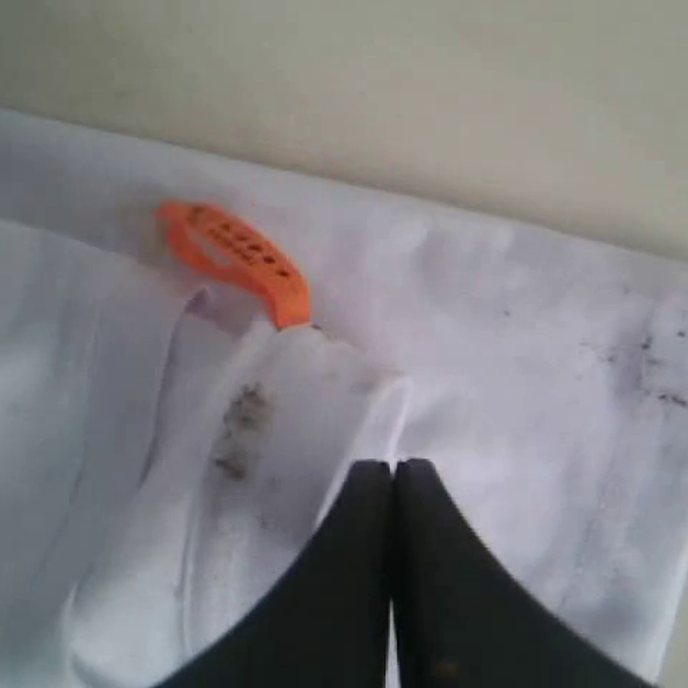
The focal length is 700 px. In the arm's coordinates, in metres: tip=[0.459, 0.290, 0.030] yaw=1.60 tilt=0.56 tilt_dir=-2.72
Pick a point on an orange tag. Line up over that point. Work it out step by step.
Orange tag: pixel (207, 237)
Spot straight below the gripper: (436, 490)
Offset right in the image: about -0.056 m
Offset up in the image: about 0.060 m
Image right, in the arm's axes = (cos(yaw), sin(yaw)) = (cos(1.60), sin(1.60)) = (-0.029, 1.000)
Image up, in the arm's axes = (-sin(yaw), cos(yaw)) = (-1.000, -0.029)
Move = offset right * image right + offset up * image up = -0.056 * (-0.029, 1.000) + 0.060 * (-1.000, -0.029) = (-0.058, -0.058) m
Target = tip + move = (0.459, 0.290) + (-0.058, -0.058) = (0.401, 0.232) m
Length of the move = sqrt((-0.058)^2 + (-0.058)^2) = 0.082 m
Lined up before the move (within 0.02 m)? 0.082 >= 0.02, so no
